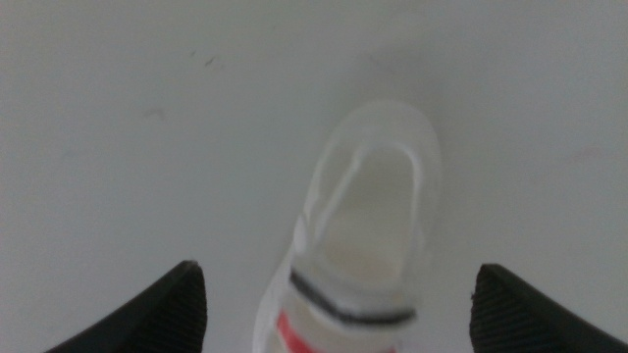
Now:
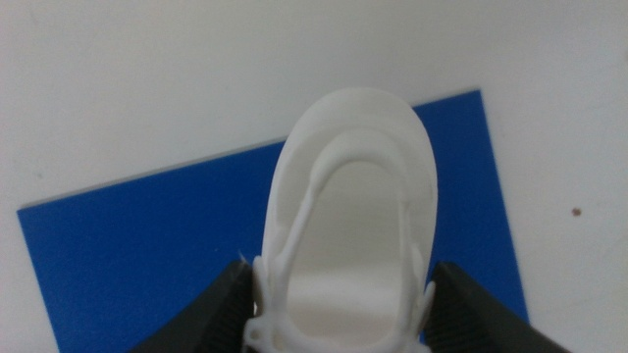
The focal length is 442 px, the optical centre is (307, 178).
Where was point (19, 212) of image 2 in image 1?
out of view
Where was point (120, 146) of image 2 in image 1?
out of view
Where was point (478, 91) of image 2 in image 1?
out of view
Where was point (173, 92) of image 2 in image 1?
out of view
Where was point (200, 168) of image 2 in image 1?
out of view
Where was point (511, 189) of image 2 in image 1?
out of view
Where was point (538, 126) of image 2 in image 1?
out of view
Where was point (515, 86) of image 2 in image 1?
out of view
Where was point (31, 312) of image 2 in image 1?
out of view
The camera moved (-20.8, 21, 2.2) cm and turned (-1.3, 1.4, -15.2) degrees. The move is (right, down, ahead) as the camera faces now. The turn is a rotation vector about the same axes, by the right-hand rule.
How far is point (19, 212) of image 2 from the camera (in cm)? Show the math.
Match in image 1: out of view, so can't triangulate
Estimated depth: about 18.6 cm
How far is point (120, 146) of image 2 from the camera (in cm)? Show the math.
Match in image 1: out of view, so can't triangulate
Estimated depth: about 18.3 cm
